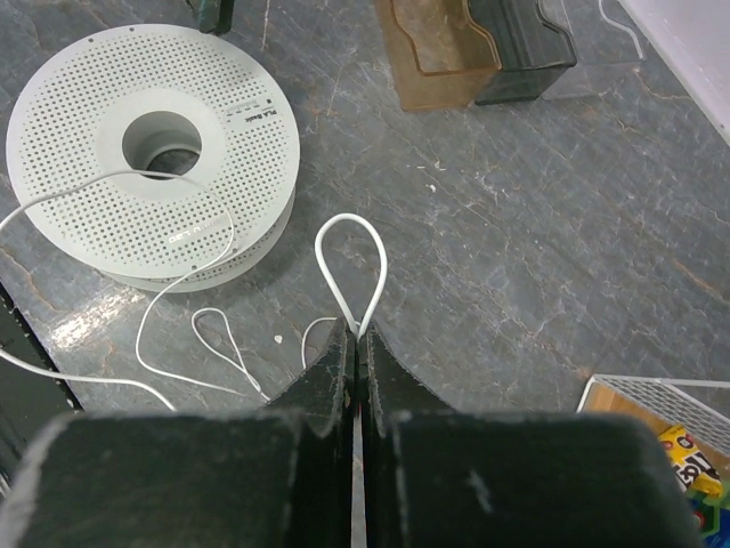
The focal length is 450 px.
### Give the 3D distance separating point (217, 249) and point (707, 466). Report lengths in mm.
About 435 millimeters.

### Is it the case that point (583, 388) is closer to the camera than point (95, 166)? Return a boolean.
False

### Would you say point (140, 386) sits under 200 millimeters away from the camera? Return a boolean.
False

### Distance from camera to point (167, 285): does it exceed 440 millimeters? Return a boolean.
False

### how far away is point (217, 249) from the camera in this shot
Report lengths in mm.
About 315 millimeters.

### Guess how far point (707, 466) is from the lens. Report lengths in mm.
About 371 millimeters.

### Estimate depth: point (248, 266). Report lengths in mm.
About 362 millimeters.

